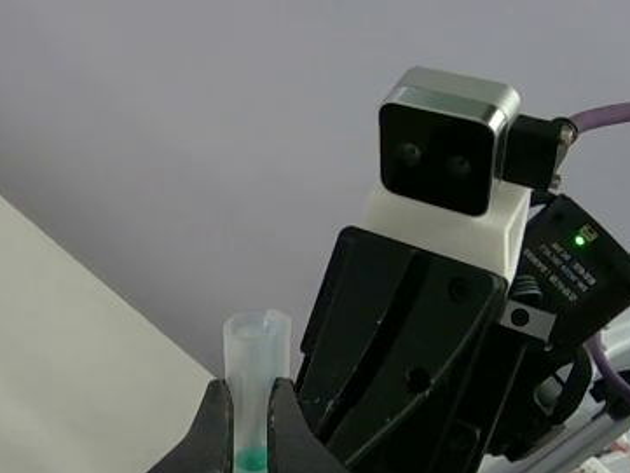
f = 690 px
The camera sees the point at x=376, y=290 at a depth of 22.7 cm.
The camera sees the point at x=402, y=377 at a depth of 20.9 cm.
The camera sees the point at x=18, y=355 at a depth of 59.1 cm.
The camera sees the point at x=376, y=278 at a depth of 22.9 cm.
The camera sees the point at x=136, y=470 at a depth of 58.7 cm.
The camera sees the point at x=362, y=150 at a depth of 78.6 cm.
